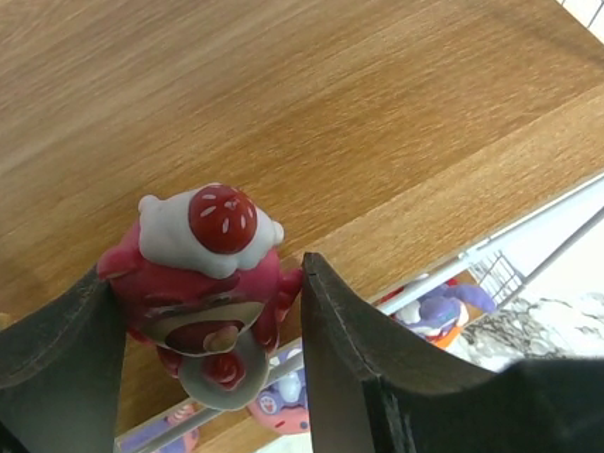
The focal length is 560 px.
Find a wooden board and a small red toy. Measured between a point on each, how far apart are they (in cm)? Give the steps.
Wooden board: at (295, 30), depth ≈ 19.2 cm
Small red toy: at (201, 287), depth ≈ 11.8 cm
Offset in the image plane ≈ 8.1 cm
Depth offset = 19.2 - 11.8 = 7.4 cm
Total distance = sqrt(offset in the image plane^2 + depth offset^2) = sqrt(8.1^2 + 7.4^2) = 11.0 cm
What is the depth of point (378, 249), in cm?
15.8
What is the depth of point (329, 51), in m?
0.19
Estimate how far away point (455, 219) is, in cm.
15.7
